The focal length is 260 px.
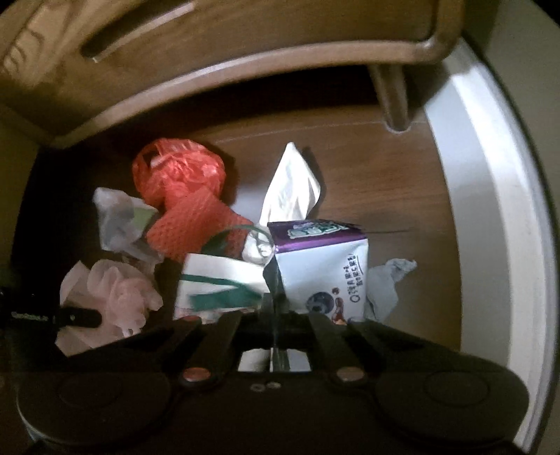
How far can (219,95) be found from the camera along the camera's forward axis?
1.191 ft

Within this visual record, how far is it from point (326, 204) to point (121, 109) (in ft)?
0.86

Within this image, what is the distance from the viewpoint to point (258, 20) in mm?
147

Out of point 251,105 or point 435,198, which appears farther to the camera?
point 251,105

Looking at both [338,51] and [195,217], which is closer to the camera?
[338,51]

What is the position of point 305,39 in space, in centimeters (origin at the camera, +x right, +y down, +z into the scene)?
(2.6, -15.8, 16.4)

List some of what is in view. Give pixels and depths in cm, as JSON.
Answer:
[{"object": "white baseboard", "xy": [490, 209], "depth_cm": 16.7}, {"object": "crumpled grey wrapper", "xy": [389, 284], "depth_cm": 24.1}, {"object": "white tissue", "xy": [294, 189], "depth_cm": 26.0}, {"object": "orange plastic bag", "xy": [178, 168], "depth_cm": 30.1}, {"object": "leg", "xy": [393, 102], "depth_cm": 23.1}]

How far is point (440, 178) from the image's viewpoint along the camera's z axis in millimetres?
258

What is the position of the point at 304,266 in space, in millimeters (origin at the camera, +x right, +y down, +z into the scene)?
(15, 15, 126)

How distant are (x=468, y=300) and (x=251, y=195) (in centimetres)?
28.0

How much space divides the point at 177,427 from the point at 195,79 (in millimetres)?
251

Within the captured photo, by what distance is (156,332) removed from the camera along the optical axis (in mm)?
76

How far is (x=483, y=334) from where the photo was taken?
0.553 feet

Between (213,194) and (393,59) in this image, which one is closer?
(393,59)

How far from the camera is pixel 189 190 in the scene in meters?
0.30

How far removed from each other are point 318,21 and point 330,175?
18.2cm

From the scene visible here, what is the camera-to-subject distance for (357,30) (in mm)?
148

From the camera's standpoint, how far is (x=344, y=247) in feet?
0.41
